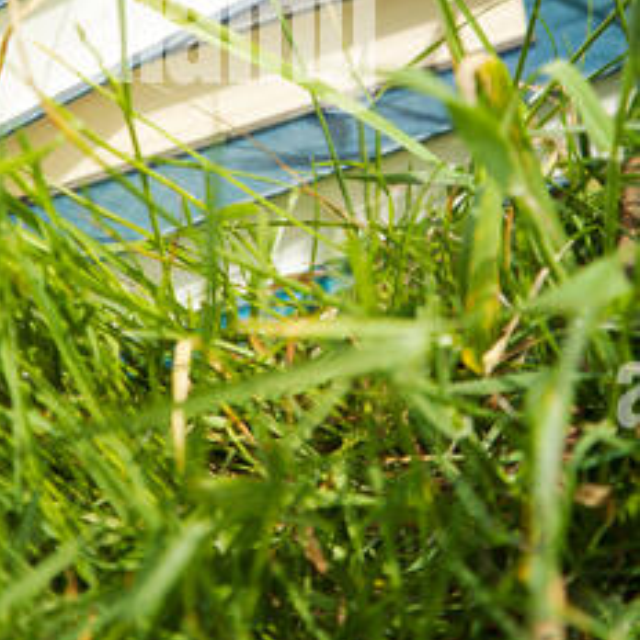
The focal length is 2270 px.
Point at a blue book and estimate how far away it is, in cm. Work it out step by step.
Pixel: (332, 131)
Edge pixels: (84, 230), (619, 26)
Apparent span = √((619 − 84)² + (230 − 26)²) = 573 px
True span ≈ 16.8 cm
Depth = focal length × true span ÷ apparent span = 2270 × 16.8 ÷ 573 = 66.6 cm
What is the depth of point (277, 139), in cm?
67.6
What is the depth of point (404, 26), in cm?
70.0
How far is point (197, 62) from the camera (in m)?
0.674
